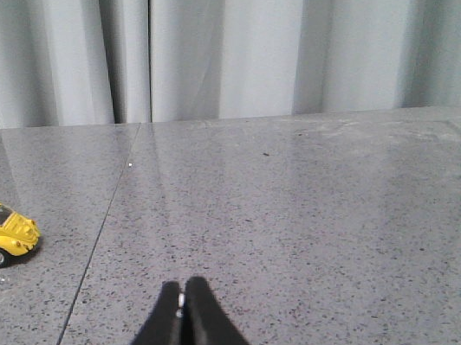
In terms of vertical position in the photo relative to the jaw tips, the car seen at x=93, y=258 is further up.
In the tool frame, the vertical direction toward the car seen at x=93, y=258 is down.
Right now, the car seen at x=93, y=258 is 21.1 cm from the gripper tips.
